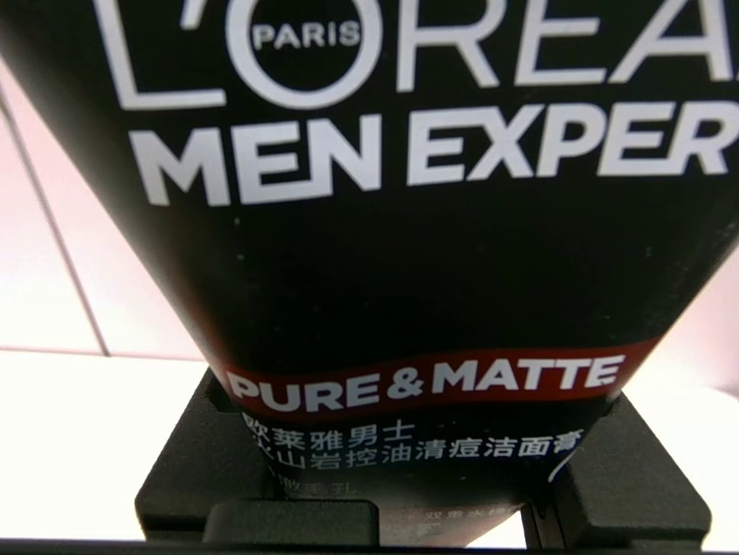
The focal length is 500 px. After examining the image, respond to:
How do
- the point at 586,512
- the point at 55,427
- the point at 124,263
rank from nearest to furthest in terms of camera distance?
the point at 586,512 → the point at 124,263 → the point at 55,427

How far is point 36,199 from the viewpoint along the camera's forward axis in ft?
0.775

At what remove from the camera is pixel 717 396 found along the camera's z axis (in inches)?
12.95

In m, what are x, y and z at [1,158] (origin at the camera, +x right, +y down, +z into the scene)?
(-0.170, -0.055, 0.221)

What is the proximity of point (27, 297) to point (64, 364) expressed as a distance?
55 mm

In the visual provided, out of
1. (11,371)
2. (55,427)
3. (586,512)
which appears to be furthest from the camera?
(11,371)

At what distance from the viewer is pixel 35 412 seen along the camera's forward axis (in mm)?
287

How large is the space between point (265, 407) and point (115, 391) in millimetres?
267

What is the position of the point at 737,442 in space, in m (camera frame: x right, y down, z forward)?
(0.228, 0.103, 0.317)

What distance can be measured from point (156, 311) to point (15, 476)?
11.3cm

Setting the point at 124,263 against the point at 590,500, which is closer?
the point at 590,500

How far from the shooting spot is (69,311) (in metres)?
0.289

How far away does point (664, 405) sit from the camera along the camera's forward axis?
0.329m

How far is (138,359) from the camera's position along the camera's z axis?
0.321 meters

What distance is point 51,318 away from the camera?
0.294 metres

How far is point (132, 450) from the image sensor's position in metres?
0.279

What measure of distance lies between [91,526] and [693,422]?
14.14 inches

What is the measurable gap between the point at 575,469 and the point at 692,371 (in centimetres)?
25.9

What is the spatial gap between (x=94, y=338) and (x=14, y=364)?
2.27 inches

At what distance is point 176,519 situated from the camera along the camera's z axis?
0.093 metres

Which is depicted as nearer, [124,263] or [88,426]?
[124,263]

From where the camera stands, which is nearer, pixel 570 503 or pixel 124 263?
pixel 570 503

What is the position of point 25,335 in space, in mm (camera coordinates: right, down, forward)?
(-218, 37, 304)
